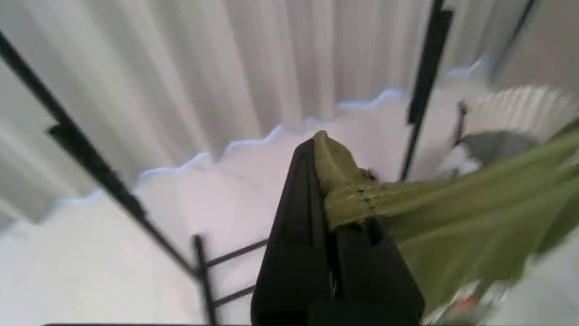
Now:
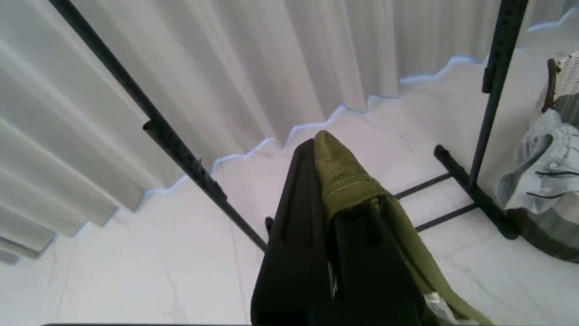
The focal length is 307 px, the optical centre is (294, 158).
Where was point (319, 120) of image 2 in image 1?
[257, 137]
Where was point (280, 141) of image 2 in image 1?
[216, 156]
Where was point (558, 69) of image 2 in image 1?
[466, 112]
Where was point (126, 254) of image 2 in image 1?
[20, 275]
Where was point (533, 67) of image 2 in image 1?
[448, 107]
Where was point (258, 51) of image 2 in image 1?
[198, 62]
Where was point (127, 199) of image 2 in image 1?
[30, 208]
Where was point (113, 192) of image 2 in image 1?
[11, 201]
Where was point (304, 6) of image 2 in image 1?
[248, 23]
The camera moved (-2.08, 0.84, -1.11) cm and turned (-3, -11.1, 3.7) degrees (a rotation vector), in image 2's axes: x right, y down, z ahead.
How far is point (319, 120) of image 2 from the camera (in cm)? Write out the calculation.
Match in image 1: (257, 137)
Lens distortion: small
With the camera's turn undone = (257, 137) rotated by (3, 11.1, -3.7) degrees = (315, 121)
Shift in x = 315 − 319 = -4 px, too small to triangulate
Depth by eye ≈ 146.1 cm
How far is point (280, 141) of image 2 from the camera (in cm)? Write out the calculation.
Match in image 1: (216, 156)
Lens distortion: small
With the camera's turn undone = (216, 156) rotated by (3, 11.1, -3.7) degrees = (277, 143)
Shift in x = 277 − 280 = -3 px, too small to triangulate
Depth by eye ≈ 143.5 cm
